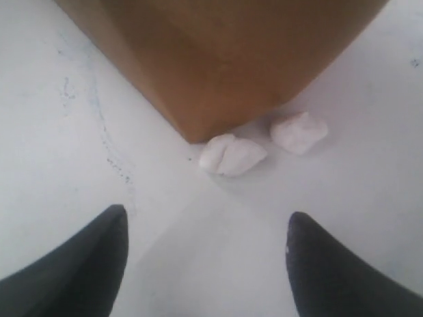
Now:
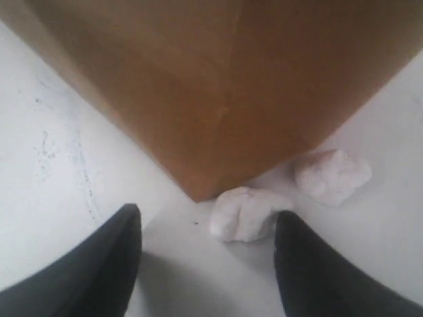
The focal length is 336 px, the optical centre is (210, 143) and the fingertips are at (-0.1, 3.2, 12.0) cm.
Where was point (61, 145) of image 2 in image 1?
[80, 90]
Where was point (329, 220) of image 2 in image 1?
[293, 164]
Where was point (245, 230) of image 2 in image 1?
[229, 166]
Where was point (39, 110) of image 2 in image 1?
[62, 60]
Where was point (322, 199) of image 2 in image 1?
[289, 149]
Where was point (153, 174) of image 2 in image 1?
[154, 119]
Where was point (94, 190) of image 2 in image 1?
[108, 127]
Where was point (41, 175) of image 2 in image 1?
[63, 112]
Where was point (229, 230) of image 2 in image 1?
[216, 165]
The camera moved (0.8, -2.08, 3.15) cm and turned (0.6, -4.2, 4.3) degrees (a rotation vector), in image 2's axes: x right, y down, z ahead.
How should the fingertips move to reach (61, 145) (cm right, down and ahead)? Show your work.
Same point in image 1: (80, 90)
Lens distortion: small
Without the rotation = (80, 90) rotated by (-0.6, 4.2, -4.3) degrees = (104, 104)
Parallax in x = 104 - 61 = 43 px
Pixels from centre = 104 - 210 = -106 px
Depth = (focal length · move right - pixels from centre · move ahead) / parallax = (336 · 0.8 - (-106) · 3.15) / 43 = (268.8 - (-333.9)) / 43 = 602.7 / 43 = 14.0 cm
Right of the camera = (x - centre x) · depth / focal length = (61 - 210) · 14.0 / 336 = -6.2 cm
Down from the camera = (y - centre y) · depth / focal length = (145 - 143) · 14.0 / 336 = 0.1 cm
Offset = (right, down, depth) - fingertips = (-6.2, 0.1, 14.0) - (-0.1, 3.2, 12.0) = (-6.1, -3.1, 2.0) cm
Would the fingertips close on that exact spot? no
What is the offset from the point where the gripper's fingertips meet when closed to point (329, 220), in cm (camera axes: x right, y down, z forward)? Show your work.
Same point in image 1: (293, 164)
Lens distortion: small
Without the rotation = (293, 164) rotated by (-0.6, 4.2, -4.3) degrees = (321, 161)
Parallax in y = 161 - 220 = -59 px
Pixels from centre = 161 - 143 = 18 px
Depth = (focal length · move down - pixels from centre · move ahead) / parallax = (336 · (-2.08) - 18 · 3.15) / (-59) = (-698.88 - 56.7) / (-59) = -755.58 / (-59) = 12.8 cm
Right of the camera = (x - centre x) · depth / focal length = (329 - 210) · 12.8 / 336 = 4.5 cm
Down from the camera = (y - centre y) · depth / focal length = (220 - 143) · 12.8 / 336 = 2.9 cm
Offset = (right, down, depth) - fingertips = (4.5, 2.9, 12.8) - (-0.1, 3.2, 12.0) = (4.6, -0.3, 0.8) cm
Would the fingertips close on that exact spot? maybe
